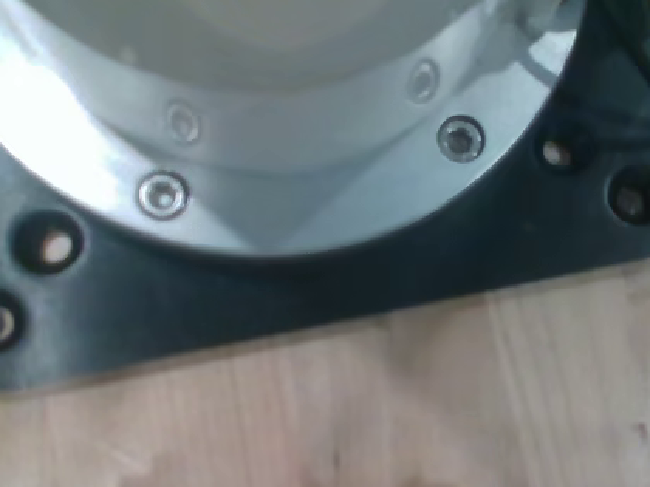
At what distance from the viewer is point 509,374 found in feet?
0.595

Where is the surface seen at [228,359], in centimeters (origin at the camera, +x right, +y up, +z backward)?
(-1.8, -2.2, -18.0)

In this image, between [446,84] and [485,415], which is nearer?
[446,84]

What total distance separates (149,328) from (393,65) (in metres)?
0.097

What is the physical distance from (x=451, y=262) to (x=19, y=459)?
3.42 inches

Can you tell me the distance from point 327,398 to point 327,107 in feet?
0.287

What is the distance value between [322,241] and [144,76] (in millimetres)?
66

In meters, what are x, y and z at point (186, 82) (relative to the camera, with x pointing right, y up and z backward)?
(-0.014, 0.016, -0.099)

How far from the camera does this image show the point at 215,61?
92mm

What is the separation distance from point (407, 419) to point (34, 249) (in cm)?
7.7

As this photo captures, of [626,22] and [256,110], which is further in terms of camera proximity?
[626,22]

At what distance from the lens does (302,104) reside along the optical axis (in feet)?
0.337

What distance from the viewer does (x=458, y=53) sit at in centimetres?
10.1

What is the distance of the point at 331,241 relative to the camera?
16.1cm

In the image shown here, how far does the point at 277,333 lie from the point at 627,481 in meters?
0.074

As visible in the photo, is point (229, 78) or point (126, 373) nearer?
point (229, 78)

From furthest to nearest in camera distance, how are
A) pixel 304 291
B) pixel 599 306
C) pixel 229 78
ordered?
pixel 599 306 → pixel 304 291 → pixel 229 78

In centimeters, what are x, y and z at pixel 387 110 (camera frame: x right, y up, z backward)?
(0.7, 1.5, -10.9)

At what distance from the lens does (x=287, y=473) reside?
17.7 centimetres

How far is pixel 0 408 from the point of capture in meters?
0.178

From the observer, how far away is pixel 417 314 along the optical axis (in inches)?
7.20

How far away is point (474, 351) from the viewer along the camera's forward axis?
182 millimetres

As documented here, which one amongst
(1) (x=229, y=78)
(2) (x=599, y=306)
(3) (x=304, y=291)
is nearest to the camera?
(1) (x=229, y=78)
